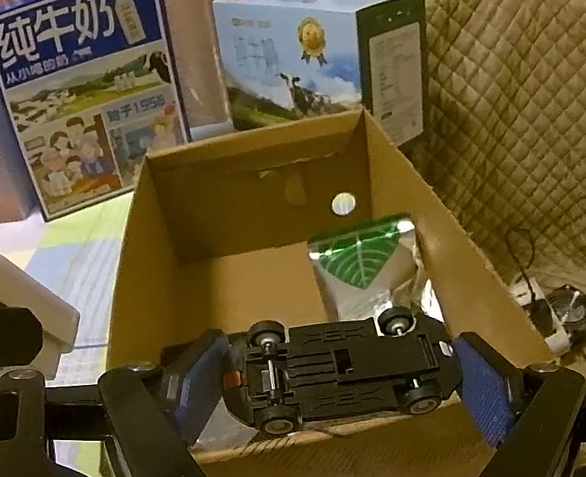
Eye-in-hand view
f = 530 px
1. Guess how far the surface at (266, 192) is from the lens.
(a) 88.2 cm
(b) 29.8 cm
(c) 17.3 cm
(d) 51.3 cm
(d) 51.3 cm
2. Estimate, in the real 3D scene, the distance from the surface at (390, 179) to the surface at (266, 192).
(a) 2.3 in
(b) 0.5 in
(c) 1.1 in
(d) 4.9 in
(d) 4.9 in
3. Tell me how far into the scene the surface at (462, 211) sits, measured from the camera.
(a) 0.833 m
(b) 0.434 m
(a) 0.833 m
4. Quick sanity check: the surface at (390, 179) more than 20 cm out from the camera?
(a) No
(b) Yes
(b) Yes
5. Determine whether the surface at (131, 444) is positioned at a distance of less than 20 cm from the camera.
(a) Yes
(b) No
(a) Yes
